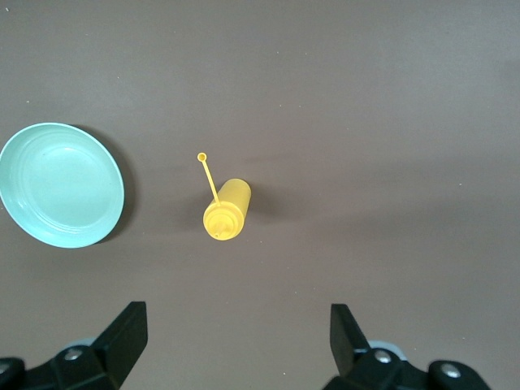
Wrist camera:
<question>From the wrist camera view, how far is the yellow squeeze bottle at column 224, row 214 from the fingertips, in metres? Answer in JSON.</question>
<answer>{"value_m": 0.196}</answer>
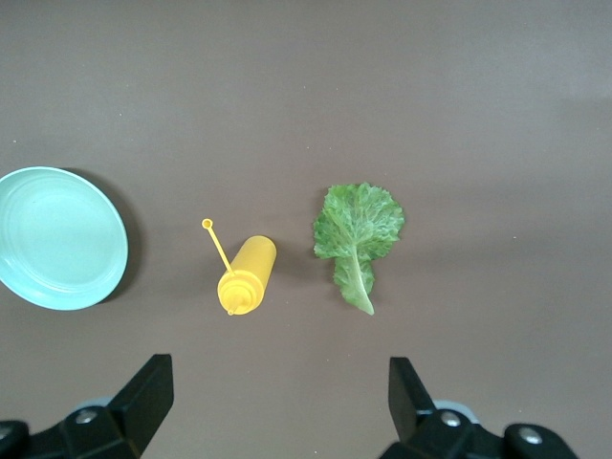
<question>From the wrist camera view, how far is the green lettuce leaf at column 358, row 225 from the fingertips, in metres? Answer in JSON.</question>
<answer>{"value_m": 0.335}</answer>
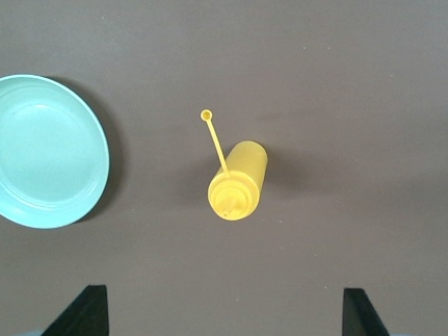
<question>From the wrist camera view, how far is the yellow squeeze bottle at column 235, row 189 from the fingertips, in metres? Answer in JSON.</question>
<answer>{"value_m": 0.198}</answer>
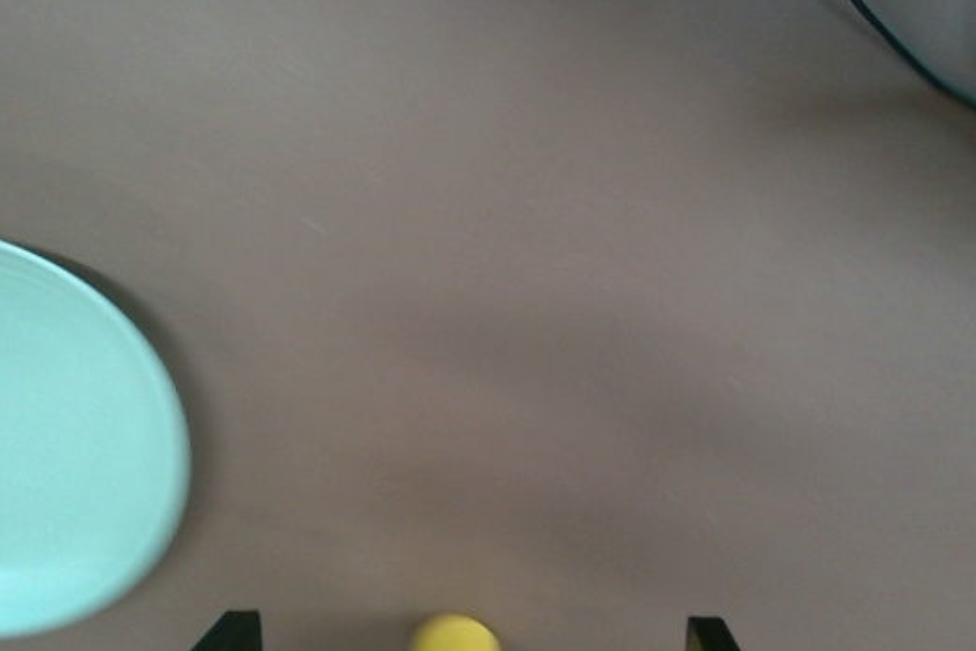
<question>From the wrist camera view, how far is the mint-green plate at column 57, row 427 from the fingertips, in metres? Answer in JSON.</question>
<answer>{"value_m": 0.293}</answer>
